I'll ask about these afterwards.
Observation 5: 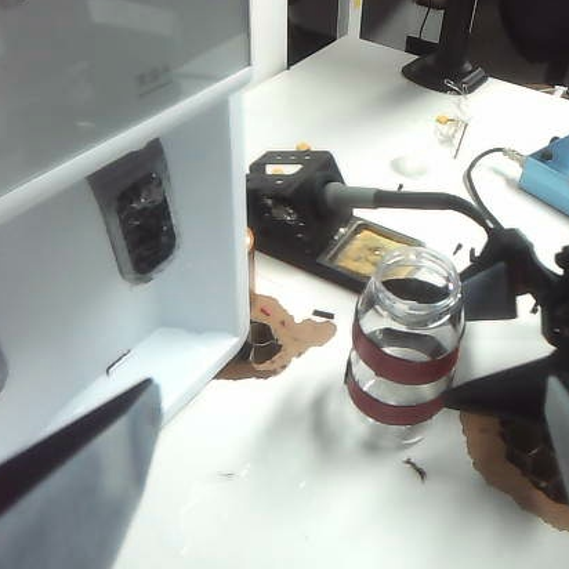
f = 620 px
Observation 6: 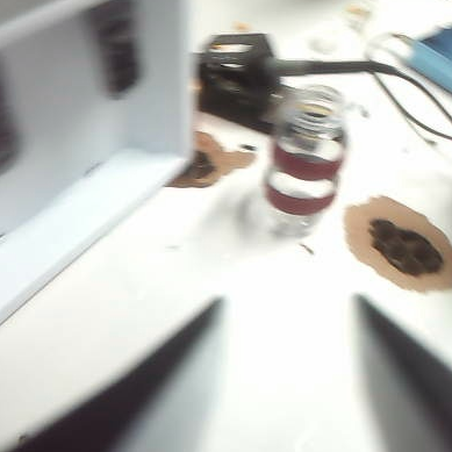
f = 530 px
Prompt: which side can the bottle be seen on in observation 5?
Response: right

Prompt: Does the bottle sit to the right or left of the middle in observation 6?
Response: right

